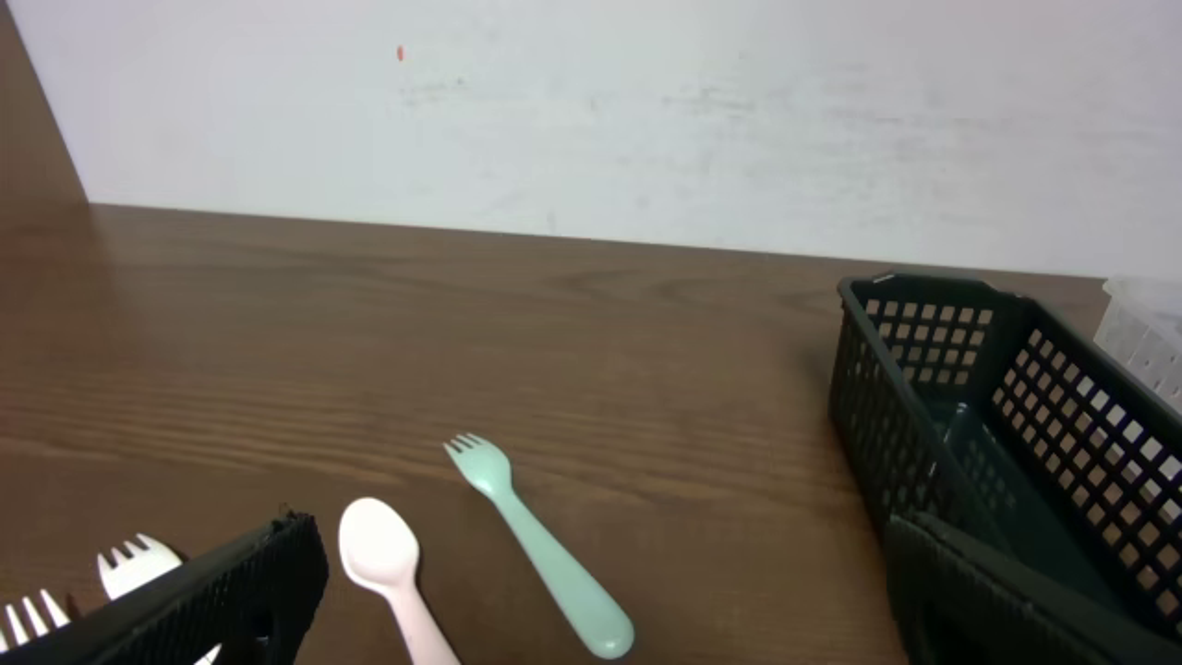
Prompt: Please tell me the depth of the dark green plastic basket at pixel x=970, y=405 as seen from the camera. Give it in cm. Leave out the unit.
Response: 39.5

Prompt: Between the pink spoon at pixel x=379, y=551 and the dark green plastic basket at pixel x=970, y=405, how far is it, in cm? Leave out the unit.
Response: 37.2

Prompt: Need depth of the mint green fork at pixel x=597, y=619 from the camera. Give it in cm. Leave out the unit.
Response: 25.8

